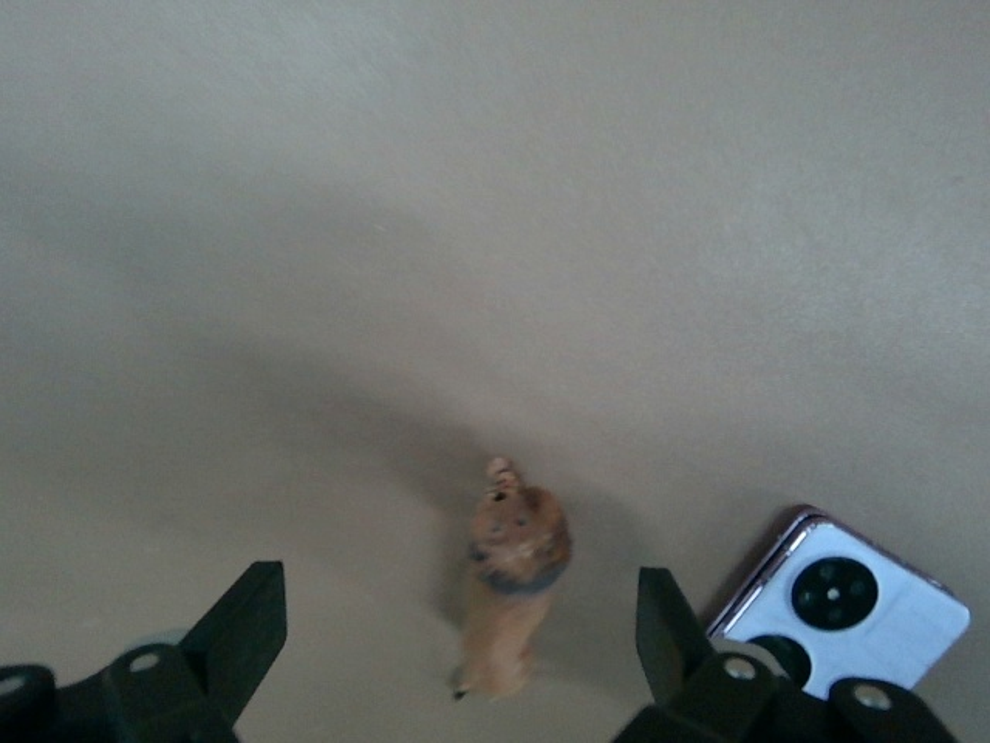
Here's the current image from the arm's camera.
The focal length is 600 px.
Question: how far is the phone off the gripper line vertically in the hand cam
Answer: 32mm down.

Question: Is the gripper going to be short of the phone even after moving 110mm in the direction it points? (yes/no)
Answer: No.

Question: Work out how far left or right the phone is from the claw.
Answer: 141mm right.

